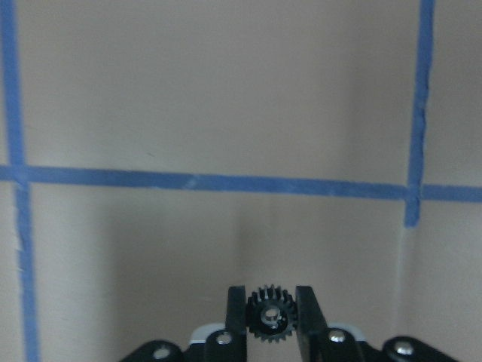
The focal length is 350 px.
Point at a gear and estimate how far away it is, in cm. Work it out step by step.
Location: (275, 308)
Opposite edges: (271, 285), (271, 342)
Size in the image = 342 - 285 = 57 px
Real size ≈ 2.3 cm
Distance = focal length × real size / size in the image = 350 × 2.3 / 57 = 14.1 cm
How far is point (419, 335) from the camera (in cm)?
23.4
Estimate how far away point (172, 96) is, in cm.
21.2
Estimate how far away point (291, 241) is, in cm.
22.4
